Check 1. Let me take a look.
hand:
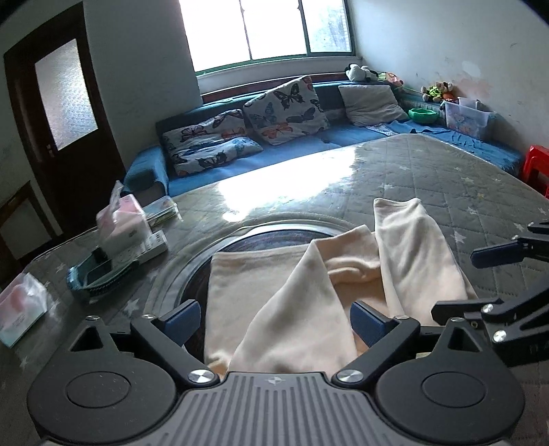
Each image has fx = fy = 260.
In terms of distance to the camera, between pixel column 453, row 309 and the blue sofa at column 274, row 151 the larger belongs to the blue sofa at column 274, row 151.
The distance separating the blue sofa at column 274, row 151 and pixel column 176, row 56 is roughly 1.15 m.
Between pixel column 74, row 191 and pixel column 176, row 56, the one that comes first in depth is pixel column 176, row 56.
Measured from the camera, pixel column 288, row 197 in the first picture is 0.43 m away.
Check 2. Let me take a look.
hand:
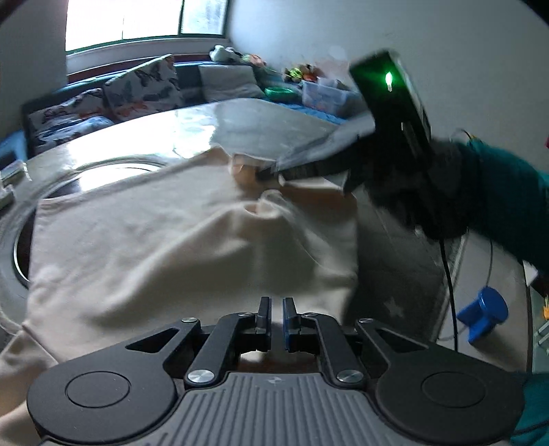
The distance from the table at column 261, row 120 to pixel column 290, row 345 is 0.54 m.
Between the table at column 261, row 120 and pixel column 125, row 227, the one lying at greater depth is the table at column 261, row 120.
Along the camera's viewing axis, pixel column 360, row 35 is 1.61 m out.
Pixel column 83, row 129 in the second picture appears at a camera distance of 1.14 m.
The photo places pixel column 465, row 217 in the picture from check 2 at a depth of 0.19 m.
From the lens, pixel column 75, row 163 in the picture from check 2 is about 0.32 m away.
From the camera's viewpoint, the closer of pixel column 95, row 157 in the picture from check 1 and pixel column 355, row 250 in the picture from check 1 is pixel column 355, row 250 in the picture from check 1.
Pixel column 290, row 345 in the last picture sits 0.10 m from the camera.
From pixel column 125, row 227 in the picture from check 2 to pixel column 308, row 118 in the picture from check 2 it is 0.56 m.
